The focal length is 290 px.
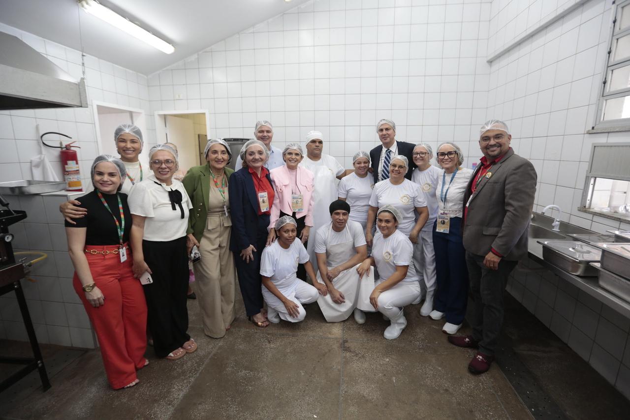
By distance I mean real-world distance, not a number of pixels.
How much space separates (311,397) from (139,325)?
129 centimetres

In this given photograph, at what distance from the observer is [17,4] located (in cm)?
250

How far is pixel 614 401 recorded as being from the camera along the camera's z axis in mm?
1833

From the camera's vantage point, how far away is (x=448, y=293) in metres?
2.65

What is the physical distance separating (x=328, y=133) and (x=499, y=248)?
3.12m

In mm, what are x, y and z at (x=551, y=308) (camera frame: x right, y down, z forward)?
(2085, 866, 2527)

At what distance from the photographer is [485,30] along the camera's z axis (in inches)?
156

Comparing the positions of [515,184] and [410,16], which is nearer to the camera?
[515,184]

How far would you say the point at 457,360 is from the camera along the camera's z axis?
7.18ft

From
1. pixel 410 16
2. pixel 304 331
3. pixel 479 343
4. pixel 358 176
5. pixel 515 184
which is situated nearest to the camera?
pixel 515 184

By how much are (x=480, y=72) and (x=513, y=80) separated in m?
0.74

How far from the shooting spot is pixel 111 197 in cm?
182

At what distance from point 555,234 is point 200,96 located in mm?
4876

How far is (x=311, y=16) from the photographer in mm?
4180

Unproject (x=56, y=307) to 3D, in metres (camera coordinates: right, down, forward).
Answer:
(-2.09, 0.79, 2.33)

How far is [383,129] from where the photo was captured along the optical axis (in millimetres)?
3105

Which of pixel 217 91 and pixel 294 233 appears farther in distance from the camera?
pixel 217 91

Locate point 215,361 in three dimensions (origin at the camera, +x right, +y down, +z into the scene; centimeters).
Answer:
(-76, 117, 221)

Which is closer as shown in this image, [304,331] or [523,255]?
[523,255]

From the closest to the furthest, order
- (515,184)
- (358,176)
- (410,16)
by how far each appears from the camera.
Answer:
1. (515,184)
2. (358,176)
3. (410,16)

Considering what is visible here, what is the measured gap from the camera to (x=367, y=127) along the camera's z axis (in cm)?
437

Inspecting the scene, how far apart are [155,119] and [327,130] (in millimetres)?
2867

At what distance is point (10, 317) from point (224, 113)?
3.45 m
